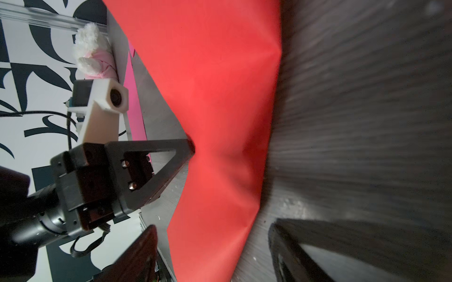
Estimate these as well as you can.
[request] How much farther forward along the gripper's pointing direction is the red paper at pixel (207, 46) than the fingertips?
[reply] Roughly 1.4 inches ahead of the tips.
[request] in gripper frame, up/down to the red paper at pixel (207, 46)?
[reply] I'd say 3.7 inches up.
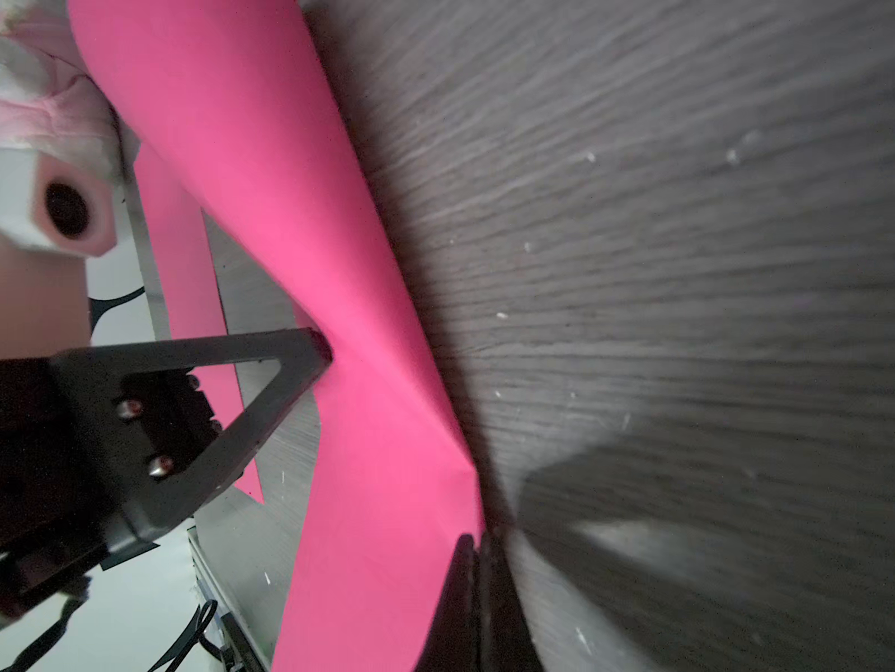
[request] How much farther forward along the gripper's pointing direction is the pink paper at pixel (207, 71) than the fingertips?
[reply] Roughly 2.2 inches ahead of the tips.
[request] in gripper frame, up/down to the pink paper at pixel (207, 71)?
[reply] I'd say 4.0 inches up.
